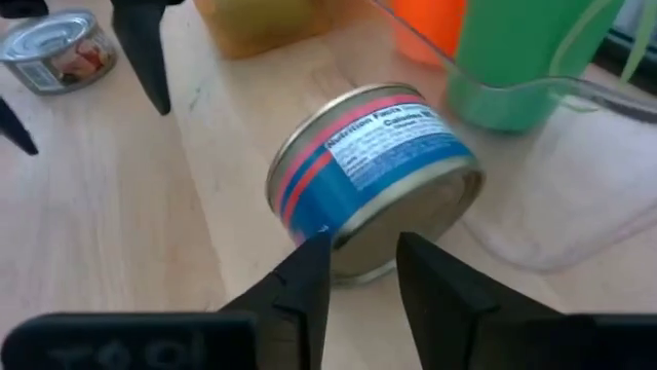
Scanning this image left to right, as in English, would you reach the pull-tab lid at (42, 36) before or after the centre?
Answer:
before
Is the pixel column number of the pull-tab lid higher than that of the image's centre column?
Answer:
no
